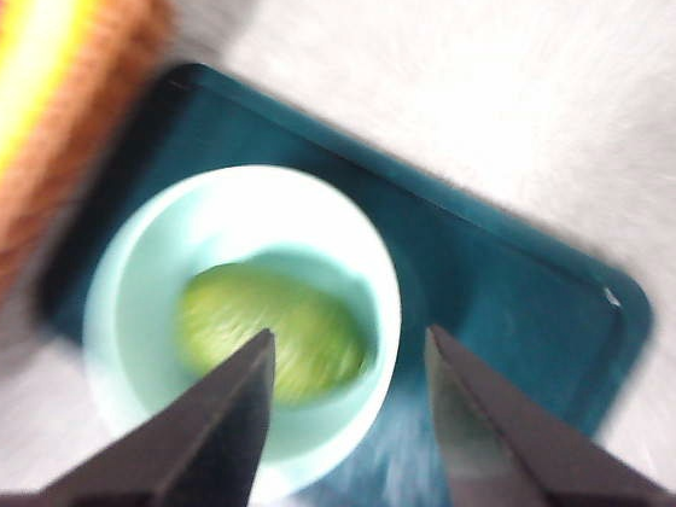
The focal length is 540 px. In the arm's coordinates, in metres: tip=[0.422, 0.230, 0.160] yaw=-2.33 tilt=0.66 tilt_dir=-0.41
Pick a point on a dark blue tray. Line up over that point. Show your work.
Dark blue tray: at (559, 320)
Spot straight below the gripper: (419, 349)
Offset right in the picture ≈ 0.059 m
Offset up in the picture ≈ 0.013 m
Picture right, in the arm's axes = (cos(yaw), sin(yaw)) = (cos(-2.33), sin(-2.33)) = (-0.688, -0.725)
Picture up, in the arm's axes = (-sin(yaw), cos(yaw)) = (0.725, -0.688)
Move = offset right · picture right + offset up · picture up = 0.059 · (-0.688, -0.725) + 0.013 · (0.725, -0.688) = (-0.031, -0.052) m
New position = tip + move = (0.422, 0.230) + (-0.031, -0.052) = (0.391, 0.178) m
Length of the move = √((-0.031)² + (-0.052)²) = 0.061 m
Lined up to begin with (within 0.02 m)? 0.061 ≥ 0.02, so no
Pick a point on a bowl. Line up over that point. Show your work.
Bowl: at (278, 217)
Spot straight below the gripper: (419, 349)
Offset right in the picture ≈ -0.057 m
Offset up in the picture ≈ 0.056 m
Picture right, in the arm's axes = (cos(yaw), sin(yaw)) = (cos(-2.33), sin(-2.33)) = (-0.688, -0.725)
Picture up, in the arm's axes = (-sin(yaw), cos(yaw)) = (0.725, -0.688)
Move = offset right · picture right + offset up · picture up = -0.057 · (-0.688, -0.725) + 0.056 · (0.725, -0.688) = (0.080, 0.003) m
New position = tip + move = (0.422, 0.230) + (0.080, 0.003) = (0.502, 0.233) m
Length of the move = √(0.080² + 0.003²) = 0.080 m
Lined up to begin with (within 0.02 m)? 0.080 ≥ 0.02, so no
